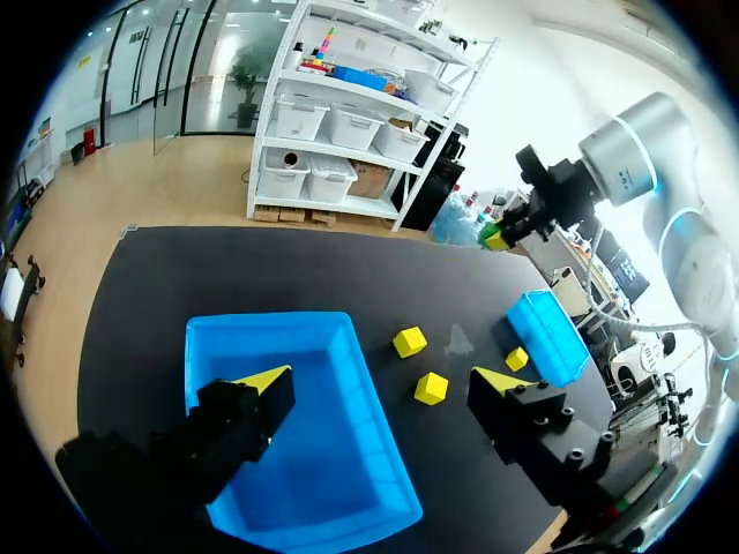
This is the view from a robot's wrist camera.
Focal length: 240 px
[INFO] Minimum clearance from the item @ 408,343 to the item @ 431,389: 36 mm
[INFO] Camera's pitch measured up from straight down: 47°
